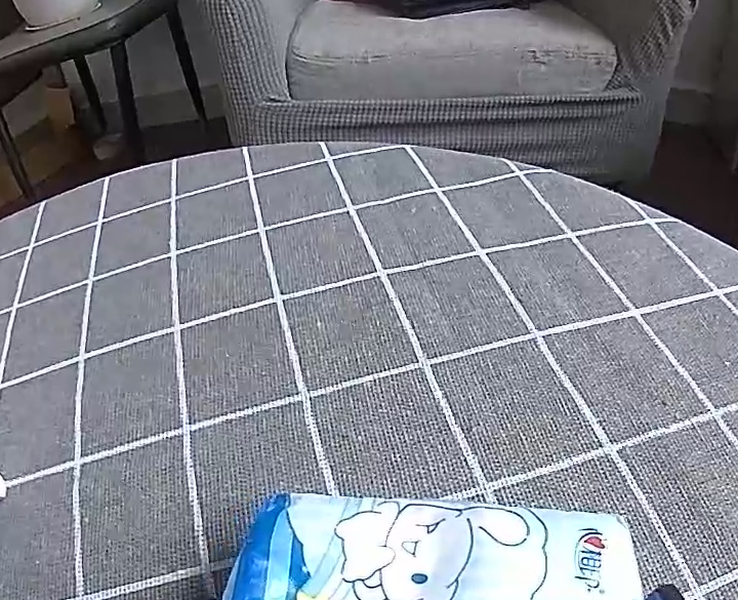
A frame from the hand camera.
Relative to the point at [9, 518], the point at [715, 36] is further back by 110.8cm.
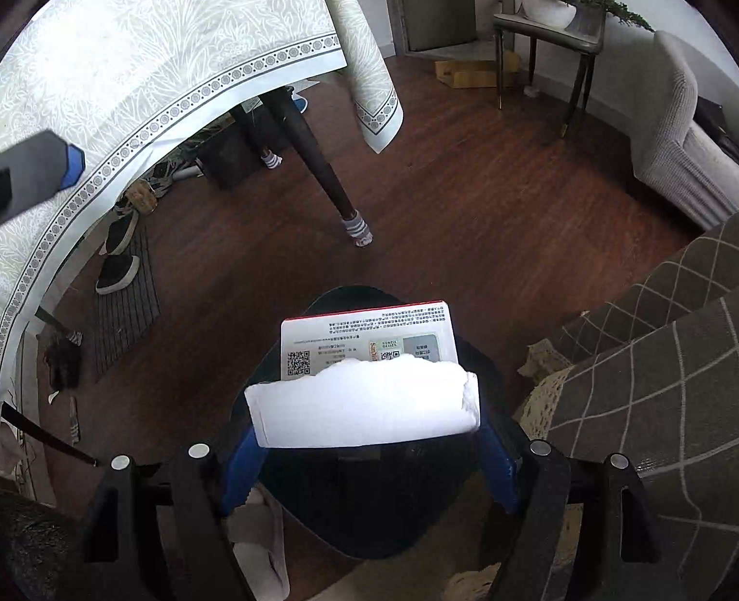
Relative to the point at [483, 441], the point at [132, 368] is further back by 56.9cm.
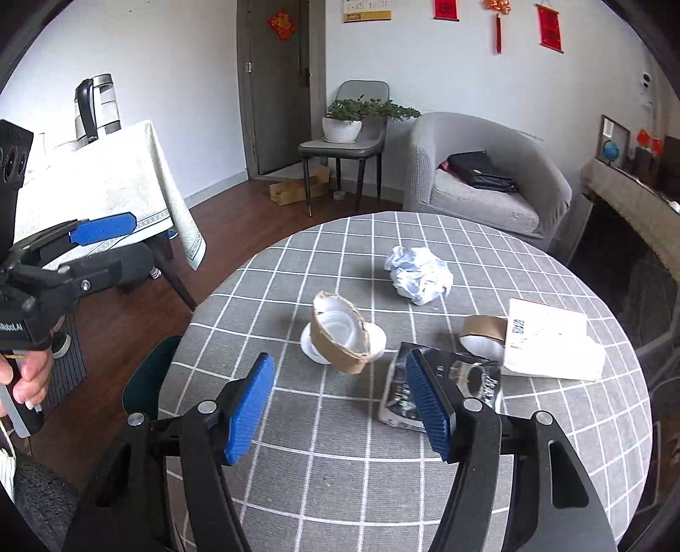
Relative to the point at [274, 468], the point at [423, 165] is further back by 72.5cm.
